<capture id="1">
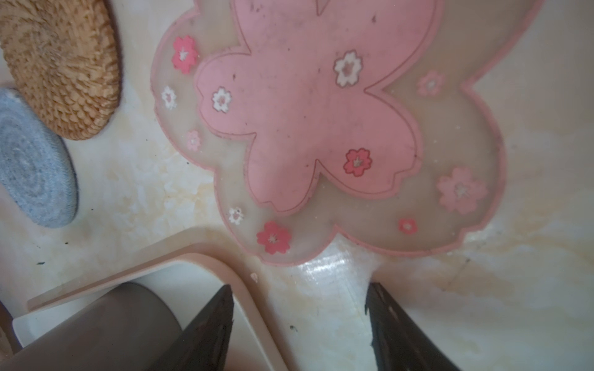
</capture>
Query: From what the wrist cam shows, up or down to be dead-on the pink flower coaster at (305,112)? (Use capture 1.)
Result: Up
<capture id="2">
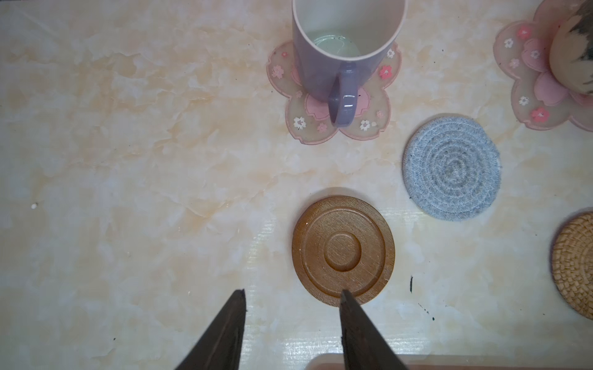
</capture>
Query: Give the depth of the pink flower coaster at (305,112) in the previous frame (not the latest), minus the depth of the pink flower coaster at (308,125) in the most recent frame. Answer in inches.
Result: -6.1 inches
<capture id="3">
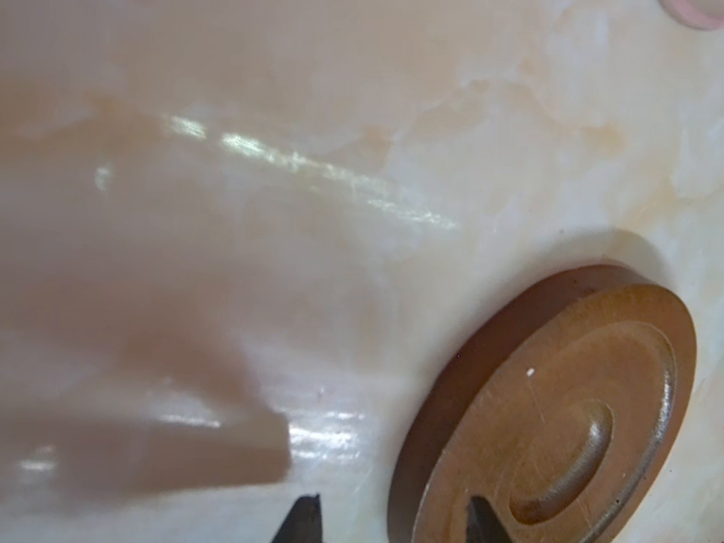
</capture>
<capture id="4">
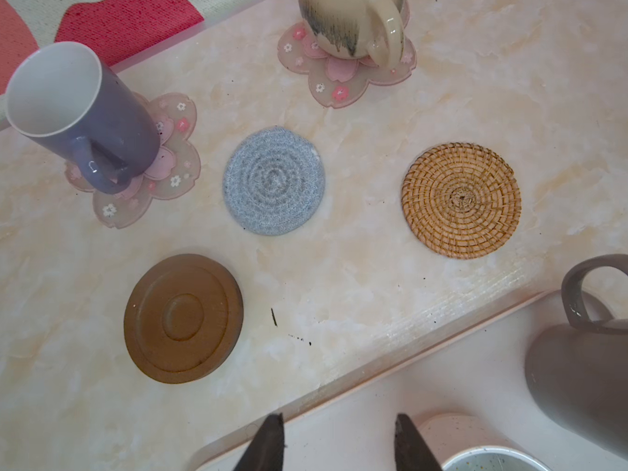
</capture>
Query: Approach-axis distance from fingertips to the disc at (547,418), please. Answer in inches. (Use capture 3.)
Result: Roughly 1.3 inches
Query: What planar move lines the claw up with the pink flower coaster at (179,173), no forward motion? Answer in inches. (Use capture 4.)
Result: 6.4 inches left and 0.2 inches up
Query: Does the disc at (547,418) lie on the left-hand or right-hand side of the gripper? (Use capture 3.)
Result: Right
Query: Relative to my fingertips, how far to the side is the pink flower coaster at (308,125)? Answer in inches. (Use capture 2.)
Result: 0.9 inches right
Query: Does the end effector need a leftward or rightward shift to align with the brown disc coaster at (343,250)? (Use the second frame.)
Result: Right
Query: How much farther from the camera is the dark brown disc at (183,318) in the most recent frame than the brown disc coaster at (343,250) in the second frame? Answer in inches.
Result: 2.6 inches
